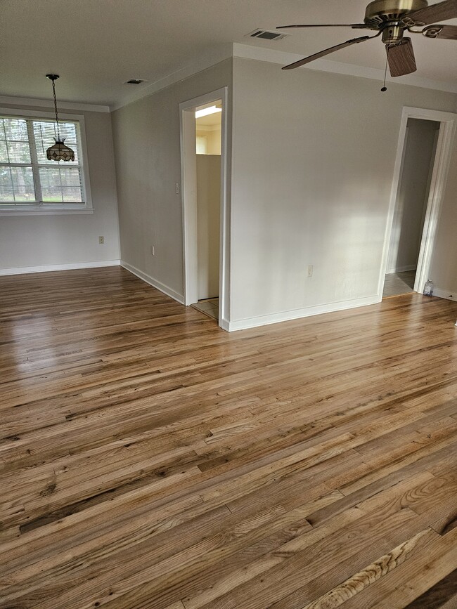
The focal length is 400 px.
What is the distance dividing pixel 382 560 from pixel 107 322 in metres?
3.38

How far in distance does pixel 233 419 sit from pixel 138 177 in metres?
4.28

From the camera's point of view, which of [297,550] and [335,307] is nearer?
[297,550]

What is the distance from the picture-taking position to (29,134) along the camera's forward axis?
6070 millimetres

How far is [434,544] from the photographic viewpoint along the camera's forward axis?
65.5 inches

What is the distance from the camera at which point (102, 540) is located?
1671mm

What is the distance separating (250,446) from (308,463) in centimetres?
33

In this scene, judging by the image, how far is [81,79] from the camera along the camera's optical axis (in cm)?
457

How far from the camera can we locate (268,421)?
252 cm

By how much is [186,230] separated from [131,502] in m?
3.23

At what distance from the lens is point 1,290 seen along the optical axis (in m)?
5.43

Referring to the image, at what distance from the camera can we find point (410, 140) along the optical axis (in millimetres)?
6172

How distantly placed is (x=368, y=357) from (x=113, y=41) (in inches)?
134

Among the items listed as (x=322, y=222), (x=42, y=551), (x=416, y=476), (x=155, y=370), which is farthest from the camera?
(x=322, y=222)

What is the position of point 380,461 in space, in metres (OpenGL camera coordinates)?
(0.82, -0.85, -2.17)

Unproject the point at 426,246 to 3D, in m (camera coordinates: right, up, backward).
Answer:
(2.67, 0.79, -5.41)

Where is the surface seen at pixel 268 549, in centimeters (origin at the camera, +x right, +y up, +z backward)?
(16, -100, -164)

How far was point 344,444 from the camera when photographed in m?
2.30

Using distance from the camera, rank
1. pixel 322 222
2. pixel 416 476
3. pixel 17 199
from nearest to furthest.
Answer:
pixel 416 476
pixel 322 222
pixel 17 199

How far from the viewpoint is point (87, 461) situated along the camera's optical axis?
7.09 feet

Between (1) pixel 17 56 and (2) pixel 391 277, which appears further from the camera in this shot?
(2) pixel 391 277

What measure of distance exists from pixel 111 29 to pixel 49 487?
3.14m

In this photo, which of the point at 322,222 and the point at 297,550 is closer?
the point at 297,550
